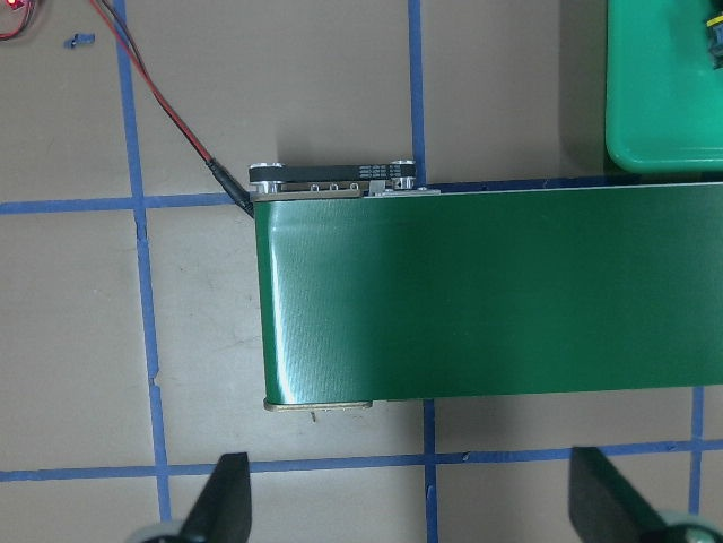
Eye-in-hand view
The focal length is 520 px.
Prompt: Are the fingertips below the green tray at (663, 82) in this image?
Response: yes

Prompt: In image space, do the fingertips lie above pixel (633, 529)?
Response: yes

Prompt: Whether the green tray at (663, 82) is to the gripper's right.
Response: yes

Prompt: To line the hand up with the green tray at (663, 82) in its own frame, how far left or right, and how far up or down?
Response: right 230 mm, up 183 mm

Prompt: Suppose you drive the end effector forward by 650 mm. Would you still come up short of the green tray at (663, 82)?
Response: no

